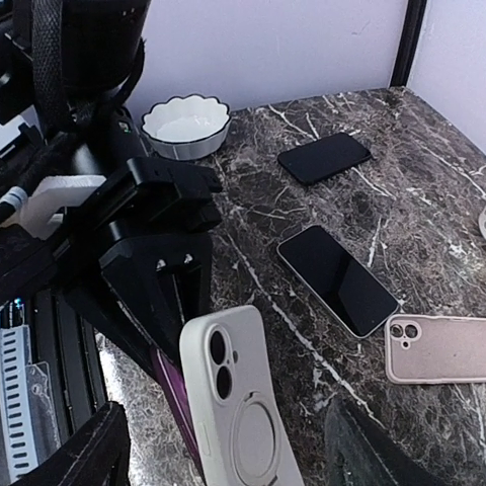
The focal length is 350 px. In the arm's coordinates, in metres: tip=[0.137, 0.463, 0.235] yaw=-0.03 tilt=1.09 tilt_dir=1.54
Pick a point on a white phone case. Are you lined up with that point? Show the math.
White phone case: pixel (243, 444)
Going straight down, the gripper lands at: (228, 437)
Gap right in the picture ≈ 0.007 m
Gap up in the picture ≈ -0.002 m
Picture right, in the arm's axes = (cos(yaw), sin(yaw)) = (cos(-0.03), sin(-0.03)) = (1.000, -0.030)
Picture up, in the arm's axes = (-sin(yaw), cos(yaw)) = (0.030, 1.000)
Move = gap right × picture right + gap up × picture up = 0.007 × (1.000, -0.030) + (-0.002) × (0.030, 1.000) = (0.007, -0.002) m
Target = tip + move = (0.137, 0.463) + (0.007, -0.002) = (0.144, 0.461) m
Length of the move = √(0.007² + (-0.002)²) = 0.007 m
Lined up (within 0.02 m)? 0.007 < 0.02, so yes
